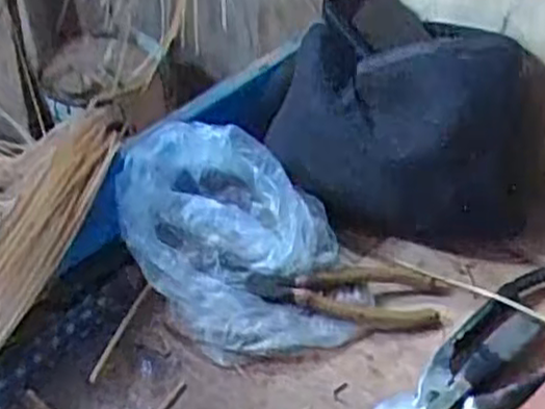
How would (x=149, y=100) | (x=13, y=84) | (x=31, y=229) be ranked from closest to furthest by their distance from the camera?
1. (x=31, y=229)
2. (x=149, y=100)
3. (x=13, y=84)

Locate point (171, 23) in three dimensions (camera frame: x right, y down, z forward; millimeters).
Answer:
(-134, -240, 1039)

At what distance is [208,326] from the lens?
59.6 centimetres

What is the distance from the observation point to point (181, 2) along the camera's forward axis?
1002 mm

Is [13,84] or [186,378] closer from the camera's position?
[186,378]

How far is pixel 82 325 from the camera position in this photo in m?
0.610

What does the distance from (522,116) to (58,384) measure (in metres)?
0.425

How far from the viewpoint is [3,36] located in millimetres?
1264

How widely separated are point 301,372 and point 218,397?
0.208 ft

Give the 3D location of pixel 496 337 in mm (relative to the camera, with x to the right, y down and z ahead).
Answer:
(169, 101, 579)

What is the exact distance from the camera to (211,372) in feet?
1.922

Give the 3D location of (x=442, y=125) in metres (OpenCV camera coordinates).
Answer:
(0.143, -0.066, 0.647)

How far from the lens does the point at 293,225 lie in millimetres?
620

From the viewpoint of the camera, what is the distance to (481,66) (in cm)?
62.6

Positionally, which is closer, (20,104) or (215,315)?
(215,315)

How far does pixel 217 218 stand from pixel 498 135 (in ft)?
0.805

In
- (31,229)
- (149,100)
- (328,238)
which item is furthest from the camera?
(149,100)

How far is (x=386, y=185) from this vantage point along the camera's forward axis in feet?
2.237

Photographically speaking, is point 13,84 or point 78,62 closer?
point 78,62

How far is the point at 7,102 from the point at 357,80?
847 millimetres

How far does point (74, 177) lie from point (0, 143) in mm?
738

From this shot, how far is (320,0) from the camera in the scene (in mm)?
892

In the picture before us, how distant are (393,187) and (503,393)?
21.1 cm
